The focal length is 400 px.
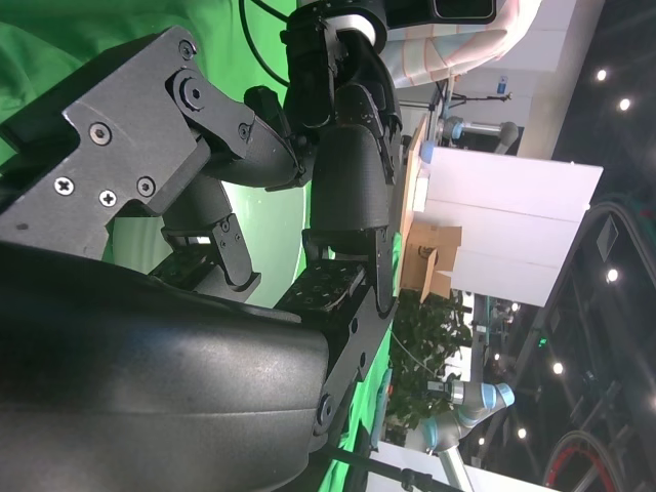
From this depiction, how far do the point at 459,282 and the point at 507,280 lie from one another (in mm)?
326

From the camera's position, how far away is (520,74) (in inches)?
181.01

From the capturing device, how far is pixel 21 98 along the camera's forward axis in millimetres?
203

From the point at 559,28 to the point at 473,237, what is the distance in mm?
3291

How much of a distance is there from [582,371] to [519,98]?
319.7 cm

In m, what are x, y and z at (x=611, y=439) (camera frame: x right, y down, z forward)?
(2.606, 1.824, 3.692)

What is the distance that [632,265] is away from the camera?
3817 millimetres

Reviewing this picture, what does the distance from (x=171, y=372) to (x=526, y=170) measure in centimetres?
261.3

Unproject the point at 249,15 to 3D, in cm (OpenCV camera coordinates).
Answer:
(-8.6, -23.6, 40.7)

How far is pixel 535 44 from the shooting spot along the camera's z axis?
4472 mm

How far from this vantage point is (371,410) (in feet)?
4.878

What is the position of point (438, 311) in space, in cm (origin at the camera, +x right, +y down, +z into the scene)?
(120.0, 76.0, 456.2)

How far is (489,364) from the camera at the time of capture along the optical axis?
18.105 ft

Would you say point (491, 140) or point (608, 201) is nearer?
point (491, 140)

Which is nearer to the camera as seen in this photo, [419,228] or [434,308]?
[419,228]

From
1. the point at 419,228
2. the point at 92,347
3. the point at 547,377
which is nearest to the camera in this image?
the point at 92,347

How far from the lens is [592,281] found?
4.468 m

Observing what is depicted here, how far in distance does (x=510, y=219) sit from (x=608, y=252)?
2.527m

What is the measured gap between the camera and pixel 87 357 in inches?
2.79

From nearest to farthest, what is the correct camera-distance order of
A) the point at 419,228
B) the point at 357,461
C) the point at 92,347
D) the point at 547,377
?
the point at 92,347, the point at 357,461, the point at 419,228, the point at 547,377

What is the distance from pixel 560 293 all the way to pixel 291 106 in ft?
17.851

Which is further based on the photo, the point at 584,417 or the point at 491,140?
the point at 584,417

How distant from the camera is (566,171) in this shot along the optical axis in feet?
7.553
